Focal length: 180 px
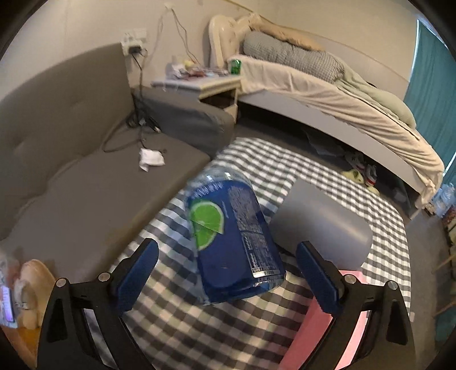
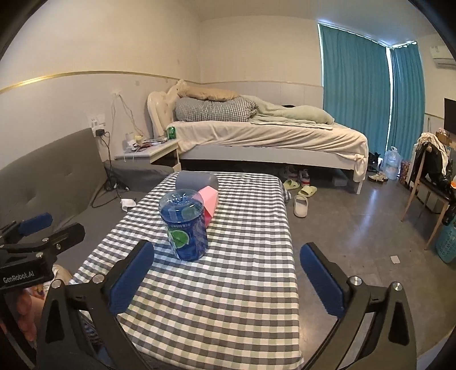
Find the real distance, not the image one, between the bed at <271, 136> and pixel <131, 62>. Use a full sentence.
Going straight from the bed at <271, 136> to pixel <131, 62> covers 1492 mm.

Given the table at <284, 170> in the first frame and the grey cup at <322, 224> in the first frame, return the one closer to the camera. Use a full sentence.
Comparing the table at <284, 170> in the first frame and the grey cup at <322, 224> in the first frame, the smaller distance from the camera belongs to the grey cup.

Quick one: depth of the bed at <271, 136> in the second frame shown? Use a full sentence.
The estimated depth of the bed at <271, 136> in the second frame shown from the camera is 1438 mm.

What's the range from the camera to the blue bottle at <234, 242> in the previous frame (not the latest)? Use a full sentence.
The camera is separated from the blue bottle at <234, 242> in the previous frame (not the latest) by 110 mm.

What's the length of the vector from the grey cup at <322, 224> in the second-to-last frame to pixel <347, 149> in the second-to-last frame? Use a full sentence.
The vector from the grey cup at <322, 224> in the second-to-last frame to pixel <347, 149> in the second-to-last frame has a length of 1632 mm.

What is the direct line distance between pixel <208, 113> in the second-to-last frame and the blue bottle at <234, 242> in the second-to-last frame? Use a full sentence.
The vector from pixel <208, 113> in the second-to-last frame to the blue bottle at <234, 242> in the second-to-last frame has a length of 558 mm.

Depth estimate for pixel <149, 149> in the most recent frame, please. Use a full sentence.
Pixel <149, 149> in the most recent frame lies at roughly 1249 mm from the camera.

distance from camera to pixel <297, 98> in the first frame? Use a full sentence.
The distance between the lens and pixel <297, 98> in the first frame is 1017 mm.

